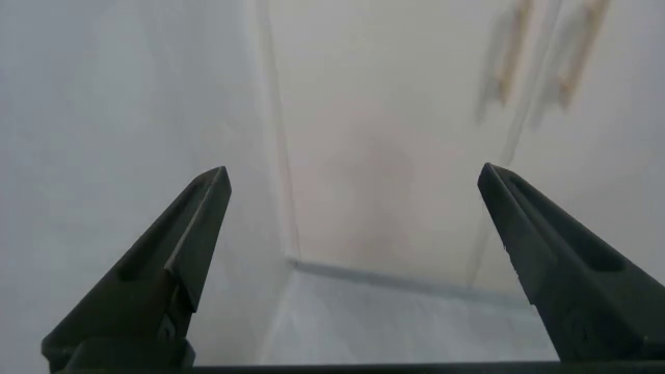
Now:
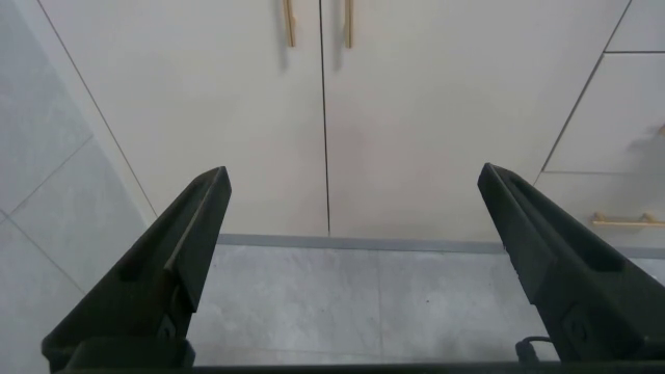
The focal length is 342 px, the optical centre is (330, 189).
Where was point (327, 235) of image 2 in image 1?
[467, 286]
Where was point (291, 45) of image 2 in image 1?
[498, 98]
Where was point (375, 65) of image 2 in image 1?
[577, 122]
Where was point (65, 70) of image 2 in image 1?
[266, 109]
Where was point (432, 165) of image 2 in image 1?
[608, 224]
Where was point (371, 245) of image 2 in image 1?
[503, 299]
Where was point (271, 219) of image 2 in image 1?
[412, 262]
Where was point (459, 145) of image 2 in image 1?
[648, 207]
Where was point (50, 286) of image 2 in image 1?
[226, 308]
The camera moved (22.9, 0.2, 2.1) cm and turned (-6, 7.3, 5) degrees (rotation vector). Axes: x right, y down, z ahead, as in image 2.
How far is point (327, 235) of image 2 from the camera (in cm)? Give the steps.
Same point in image 1: (467, 286)
Lens distortion: small
Without the rotation = (467, 286) rotated by (6, -7.3, -5) degrees = (422, 236)
Disparity in x = 422 - 327 = 95 px
Pixels from centre = 422 - 330 = 92 px
Depth = (focal length * move right - pixels from centre * move ahead) / disparity = (342 * 22.9 - 92 * 2.1) / 95 = (7831.8 - 193.2) / 95 = 7638.6 / 95 = 80.4 cm
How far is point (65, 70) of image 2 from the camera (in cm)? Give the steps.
Same point in image 1: (266, 109)
Lens distortion: small
Without the rotation = (266, 109) rotated by (6, -7.3, -5) degrees = (208, 75)
Disparity in x = 208 - 65 = 143 px
Pixels from centre = 208 - 330 = -122 px
Depth = (focal length * move right - pixels from centre * move ahead) / disparity = (342 * 22.9 - (-122) * 2.1) / 143 = (7831.8 - (-256.2)) / 143 = 8088 / 143 = 56.6 cm
